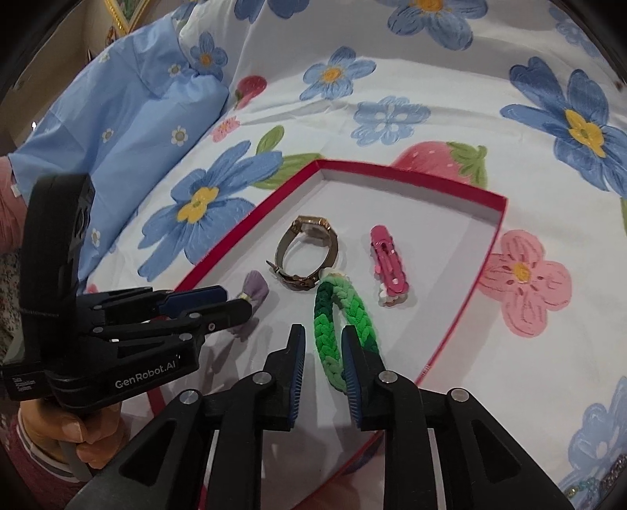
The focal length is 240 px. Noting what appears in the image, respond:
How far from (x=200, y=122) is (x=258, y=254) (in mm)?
486

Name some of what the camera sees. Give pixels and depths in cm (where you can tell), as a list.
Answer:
- red-rimmed white tray (486, 251)
- blue pillow (129, 110)
- gold watch (310, 251): 20.8 cm
- pink hair clip (388, 263): 16.1 cm
- purple hair tie (255, 294)
- green braided band (337, 310)

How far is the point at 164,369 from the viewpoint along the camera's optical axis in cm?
9.1

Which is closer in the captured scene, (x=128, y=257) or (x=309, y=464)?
(x=309, y=464)

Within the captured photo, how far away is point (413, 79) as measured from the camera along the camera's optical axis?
26.0cm

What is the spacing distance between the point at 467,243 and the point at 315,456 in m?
0.17

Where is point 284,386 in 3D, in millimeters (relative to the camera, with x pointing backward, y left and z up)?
(-78, 12, -42)

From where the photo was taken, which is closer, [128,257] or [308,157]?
[308,157]

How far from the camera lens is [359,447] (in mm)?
104

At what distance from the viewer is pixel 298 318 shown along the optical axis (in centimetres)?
17.3

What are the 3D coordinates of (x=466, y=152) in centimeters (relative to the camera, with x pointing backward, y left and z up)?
(-18.7, -14.8, 11.7)

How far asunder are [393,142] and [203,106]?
49.9 cm

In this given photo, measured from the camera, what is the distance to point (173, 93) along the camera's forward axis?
436mm

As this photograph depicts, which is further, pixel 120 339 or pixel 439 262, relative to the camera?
pixel 439 262

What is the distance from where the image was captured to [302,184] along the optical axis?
0.26 m

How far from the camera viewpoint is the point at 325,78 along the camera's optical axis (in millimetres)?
329

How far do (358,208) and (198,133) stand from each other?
1.674 feet

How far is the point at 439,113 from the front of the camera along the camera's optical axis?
23.0 cm
